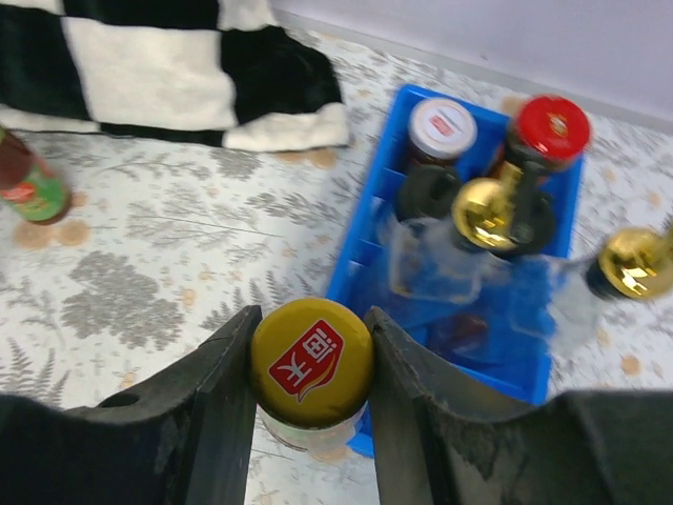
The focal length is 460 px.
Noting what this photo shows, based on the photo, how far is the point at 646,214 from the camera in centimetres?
54.9

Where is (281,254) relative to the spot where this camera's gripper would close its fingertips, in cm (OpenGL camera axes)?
(-5.1, 1.8, -33.1)

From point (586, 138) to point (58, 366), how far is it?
1.711ft

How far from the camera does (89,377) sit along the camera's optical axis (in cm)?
41.6

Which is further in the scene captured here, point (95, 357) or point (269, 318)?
point (95, 357)

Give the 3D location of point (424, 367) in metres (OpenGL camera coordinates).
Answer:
(0.018, -0.023, -0.092)

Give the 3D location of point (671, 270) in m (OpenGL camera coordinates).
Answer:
(0.149, -0.008, -0.207)

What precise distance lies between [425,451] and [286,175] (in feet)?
1.536

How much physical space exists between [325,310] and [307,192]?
15.84 inches

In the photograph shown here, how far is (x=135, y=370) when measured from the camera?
423 mm

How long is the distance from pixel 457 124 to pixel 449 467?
1.388ft

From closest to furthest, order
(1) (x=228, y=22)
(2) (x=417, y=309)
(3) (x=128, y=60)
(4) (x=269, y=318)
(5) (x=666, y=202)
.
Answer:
(4) (x=269, y=318)
(2) (x=417, y=309)
(3) (x=128, y=60)
(1) (x=228, y=22)
(5) (x=666, y=202)

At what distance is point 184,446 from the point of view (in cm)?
6.1

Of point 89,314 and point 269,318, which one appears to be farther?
point 89,314

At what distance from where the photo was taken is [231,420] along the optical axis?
9.1cm

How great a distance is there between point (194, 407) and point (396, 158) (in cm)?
41.9

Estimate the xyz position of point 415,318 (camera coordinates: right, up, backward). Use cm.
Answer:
(5.6, -4.7, -32.6)

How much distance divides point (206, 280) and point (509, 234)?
0.339 meters

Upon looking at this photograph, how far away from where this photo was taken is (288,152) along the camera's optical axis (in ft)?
1.713

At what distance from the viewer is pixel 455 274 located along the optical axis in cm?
26.2

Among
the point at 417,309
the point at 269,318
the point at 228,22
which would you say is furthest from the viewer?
the point at 228,22

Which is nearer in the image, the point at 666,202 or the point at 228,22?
the point at 228,22

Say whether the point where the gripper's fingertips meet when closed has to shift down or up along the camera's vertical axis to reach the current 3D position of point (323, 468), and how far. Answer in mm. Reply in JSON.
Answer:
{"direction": "down", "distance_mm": 178}

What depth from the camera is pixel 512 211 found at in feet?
0.633

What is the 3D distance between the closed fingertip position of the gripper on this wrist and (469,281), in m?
0.146

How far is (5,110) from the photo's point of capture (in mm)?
483

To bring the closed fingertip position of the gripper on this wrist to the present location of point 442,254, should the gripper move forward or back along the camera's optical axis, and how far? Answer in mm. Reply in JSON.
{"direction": "forward", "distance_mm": 105}
